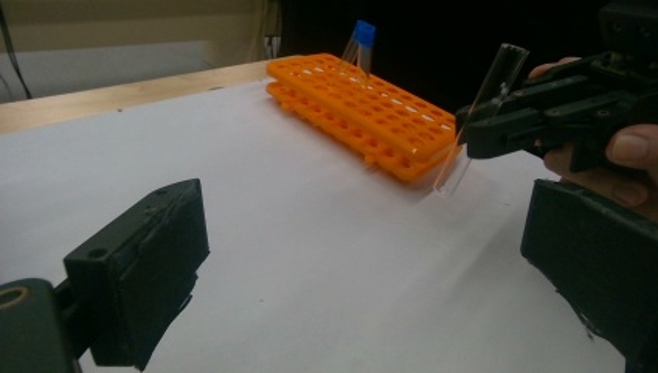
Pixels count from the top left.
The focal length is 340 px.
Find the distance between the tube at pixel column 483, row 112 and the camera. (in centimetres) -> Around 20.1 cm.
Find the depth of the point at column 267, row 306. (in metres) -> 0.225 m.
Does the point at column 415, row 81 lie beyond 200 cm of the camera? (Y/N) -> N
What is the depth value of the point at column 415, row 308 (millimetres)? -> The point at column 415, row 308 sits about 245 mm away.
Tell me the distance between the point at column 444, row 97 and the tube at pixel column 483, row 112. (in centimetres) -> Close to 98.9 cm.
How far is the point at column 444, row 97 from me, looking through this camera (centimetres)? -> Its depth is about 111.2 cm.
